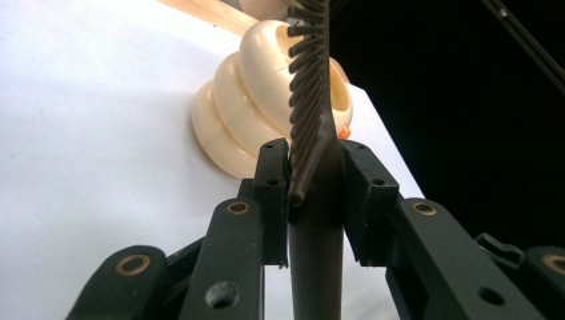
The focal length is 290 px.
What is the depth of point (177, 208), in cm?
19.3
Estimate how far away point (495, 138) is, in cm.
102.0
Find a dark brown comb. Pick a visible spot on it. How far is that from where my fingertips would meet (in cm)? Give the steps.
Where the fingertips would meet: pixel (308, 165), depth ≈ 11.2 cm
Dark brown comb: pixel (312, 132), depth ≈ 8.7 cm
Forward = object depth - fingertip depth = 8.7 - 11.2 = -2.5 cm
Right of the fingertips ≈ -0.1 cm
Down from the fingertips ≈ -1.0 cm
Distance = √(forward² + right² + down²) = √((-2.5)² + (-0.1)² + (-1.0)²) = 2.7 cm
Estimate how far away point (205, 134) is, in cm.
21.8
